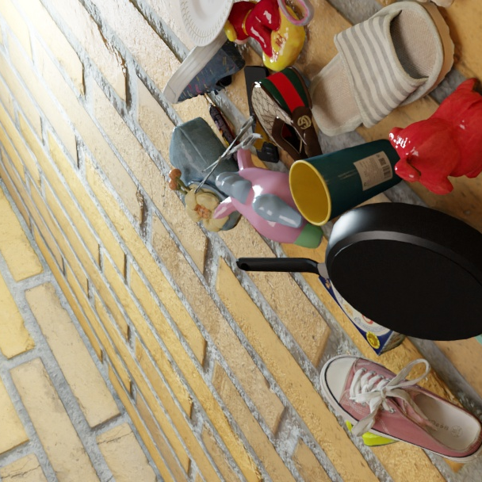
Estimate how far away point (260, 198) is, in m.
0.94
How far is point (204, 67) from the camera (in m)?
1.11
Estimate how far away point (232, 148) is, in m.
1.02
